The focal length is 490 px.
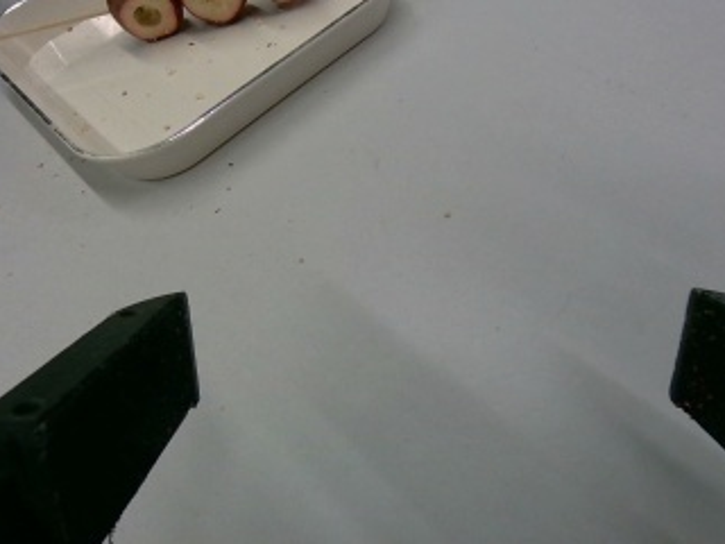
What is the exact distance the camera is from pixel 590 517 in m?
0.10

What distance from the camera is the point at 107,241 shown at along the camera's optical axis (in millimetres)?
172

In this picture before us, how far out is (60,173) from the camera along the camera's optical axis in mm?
196

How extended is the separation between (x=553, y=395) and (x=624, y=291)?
0.04 metres

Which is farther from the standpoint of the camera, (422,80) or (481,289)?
(422,80)

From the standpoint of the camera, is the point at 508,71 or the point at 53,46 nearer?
the point at 508,71

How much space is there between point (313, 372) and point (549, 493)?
6.3cm

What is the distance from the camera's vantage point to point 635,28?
0.587 ft

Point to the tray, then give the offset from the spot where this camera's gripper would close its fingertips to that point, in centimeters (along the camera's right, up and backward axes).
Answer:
[236,107], offset (-5.8, 6.4, -6.3)

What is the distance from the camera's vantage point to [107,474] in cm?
6.7

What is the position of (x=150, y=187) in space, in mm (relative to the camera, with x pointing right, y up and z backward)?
(-77, 31, -183)

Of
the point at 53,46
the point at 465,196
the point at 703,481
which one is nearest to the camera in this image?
the point at 703,481

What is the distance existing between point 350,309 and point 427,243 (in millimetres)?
30

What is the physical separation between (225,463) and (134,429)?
0.06 metres

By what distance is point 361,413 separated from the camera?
12.3 cm

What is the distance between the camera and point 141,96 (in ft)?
0.69

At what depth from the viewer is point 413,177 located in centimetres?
16.1

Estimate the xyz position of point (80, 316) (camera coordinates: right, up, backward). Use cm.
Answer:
(-8.7, -1.4, -15.6)
